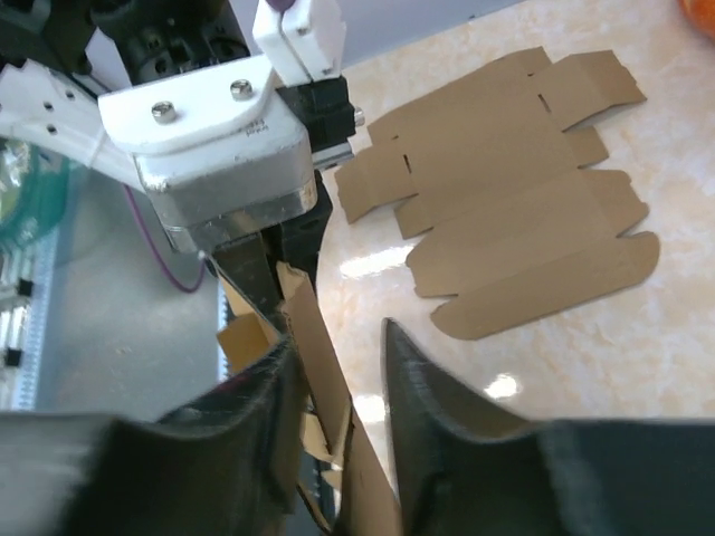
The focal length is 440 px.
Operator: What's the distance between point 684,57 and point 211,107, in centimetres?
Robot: 59.9 cm
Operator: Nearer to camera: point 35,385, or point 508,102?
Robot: Point 508,102
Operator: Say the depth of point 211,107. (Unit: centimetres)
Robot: 10.7 cm
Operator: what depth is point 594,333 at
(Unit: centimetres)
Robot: 44.2 cm
